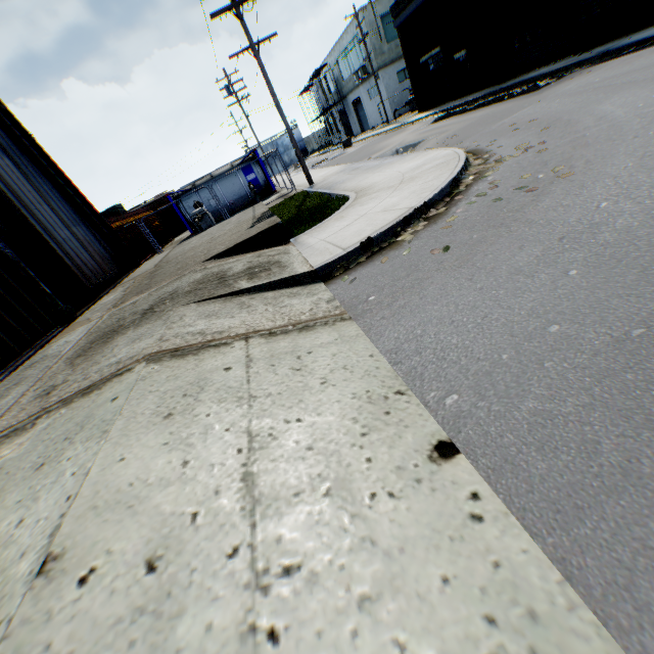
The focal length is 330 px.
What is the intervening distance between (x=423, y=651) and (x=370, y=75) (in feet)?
146

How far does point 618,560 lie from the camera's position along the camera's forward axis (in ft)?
4.29

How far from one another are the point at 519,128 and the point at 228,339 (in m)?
9.16

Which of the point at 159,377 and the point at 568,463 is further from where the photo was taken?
the point at 159,377

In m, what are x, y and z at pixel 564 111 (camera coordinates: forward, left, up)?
(7.71, -5.60, 5.07)

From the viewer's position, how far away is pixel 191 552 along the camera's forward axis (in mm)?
1607

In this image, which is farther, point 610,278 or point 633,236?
point 633,236

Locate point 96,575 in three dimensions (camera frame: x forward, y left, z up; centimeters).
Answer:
(156, 110, -119)

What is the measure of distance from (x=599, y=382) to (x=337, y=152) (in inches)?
1530

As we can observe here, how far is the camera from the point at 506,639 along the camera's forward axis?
3.90 feet

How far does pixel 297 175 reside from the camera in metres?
29.1

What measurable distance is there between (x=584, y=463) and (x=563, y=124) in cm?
810

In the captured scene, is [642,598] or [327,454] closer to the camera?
[642,598]

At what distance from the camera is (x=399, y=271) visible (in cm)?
438

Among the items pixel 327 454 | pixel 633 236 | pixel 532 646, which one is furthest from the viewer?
pixel 633 236

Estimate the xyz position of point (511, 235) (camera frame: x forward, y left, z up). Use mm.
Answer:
(3877, -2187, 1084)

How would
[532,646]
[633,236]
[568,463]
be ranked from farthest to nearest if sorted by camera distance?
[633,236]
[568,463]
[532,646]

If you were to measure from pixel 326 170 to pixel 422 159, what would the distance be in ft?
41.4

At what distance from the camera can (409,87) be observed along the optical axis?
109 ft

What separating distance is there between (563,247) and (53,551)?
449cm

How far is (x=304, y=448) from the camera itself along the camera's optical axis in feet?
6.99

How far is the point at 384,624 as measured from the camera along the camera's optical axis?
127 cm

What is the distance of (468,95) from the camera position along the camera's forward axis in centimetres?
2128
